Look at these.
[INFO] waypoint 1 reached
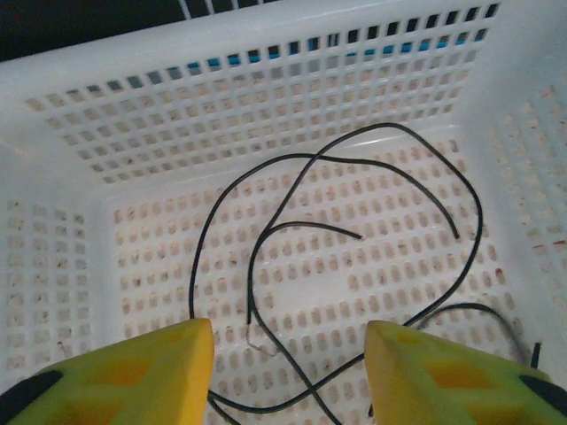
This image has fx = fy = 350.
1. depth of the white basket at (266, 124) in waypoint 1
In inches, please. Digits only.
8.8
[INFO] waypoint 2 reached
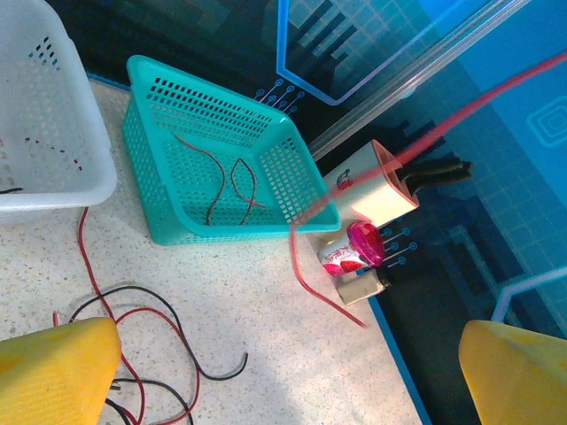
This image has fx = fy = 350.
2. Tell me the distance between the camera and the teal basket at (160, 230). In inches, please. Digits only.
16.5
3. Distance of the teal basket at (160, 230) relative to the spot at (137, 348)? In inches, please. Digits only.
5.3
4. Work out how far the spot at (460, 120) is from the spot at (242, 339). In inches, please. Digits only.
24.8
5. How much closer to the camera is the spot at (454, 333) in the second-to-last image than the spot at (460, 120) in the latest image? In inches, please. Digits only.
20.4
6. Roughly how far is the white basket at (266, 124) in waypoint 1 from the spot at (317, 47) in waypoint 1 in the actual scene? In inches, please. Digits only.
2.3
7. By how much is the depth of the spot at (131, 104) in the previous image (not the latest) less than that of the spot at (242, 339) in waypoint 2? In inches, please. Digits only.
11.0
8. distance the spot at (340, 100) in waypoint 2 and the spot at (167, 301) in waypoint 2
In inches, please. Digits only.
24.1
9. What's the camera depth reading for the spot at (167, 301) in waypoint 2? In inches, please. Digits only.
16.3
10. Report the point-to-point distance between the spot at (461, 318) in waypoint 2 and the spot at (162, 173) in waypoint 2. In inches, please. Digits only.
25.7
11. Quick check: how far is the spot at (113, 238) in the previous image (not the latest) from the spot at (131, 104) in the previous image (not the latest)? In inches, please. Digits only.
4.0
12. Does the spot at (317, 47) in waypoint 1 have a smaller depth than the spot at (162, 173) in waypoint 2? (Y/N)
Y
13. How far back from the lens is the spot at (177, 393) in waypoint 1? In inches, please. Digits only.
2.7
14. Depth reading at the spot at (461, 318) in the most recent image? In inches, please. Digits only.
27.8
